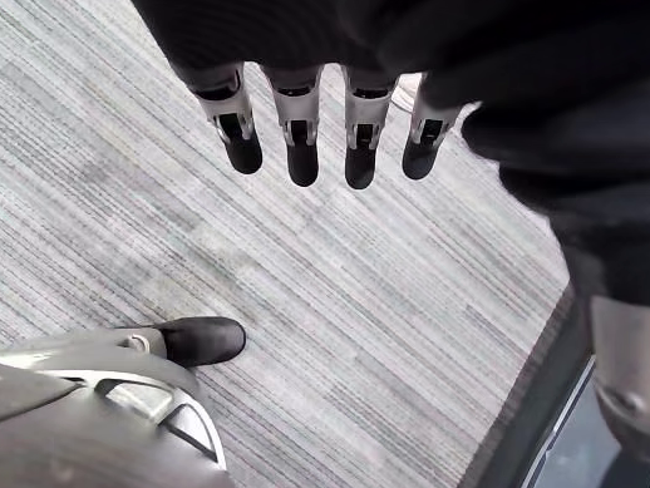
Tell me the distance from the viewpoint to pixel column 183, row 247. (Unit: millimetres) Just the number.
577
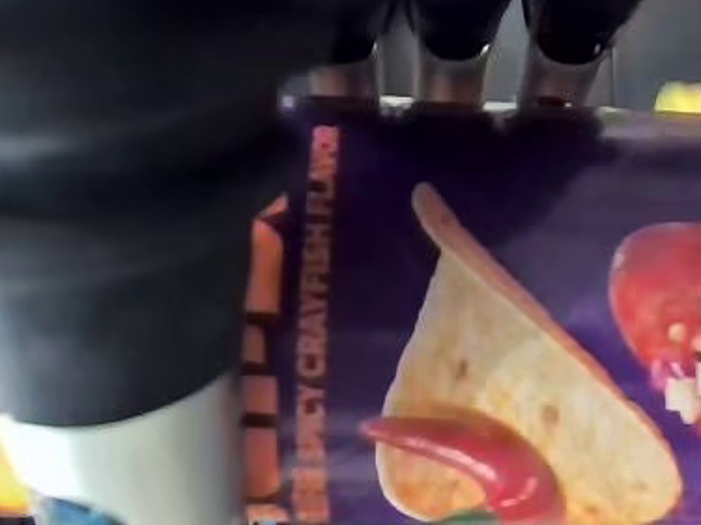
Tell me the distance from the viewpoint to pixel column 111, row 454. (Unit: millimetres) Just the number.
61
